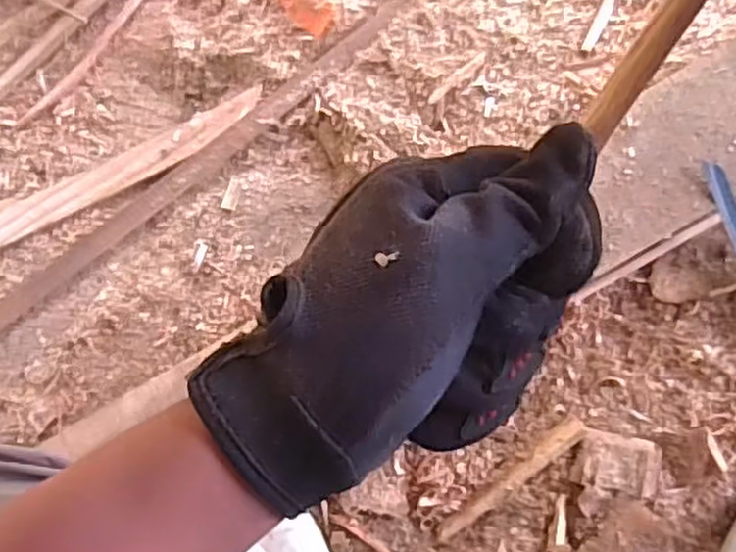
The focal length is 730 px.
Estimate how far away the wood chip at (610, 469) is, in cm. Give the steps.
Edges: (575, 459), (660, 474)
True size ≈ 7.7 cm
Size in the image = √((660 - 575)² + (474 - 459)²) = 86 px
Distance = focal length · true size / size in the image = 730 · 7.7 / 86 = 65.4 cm
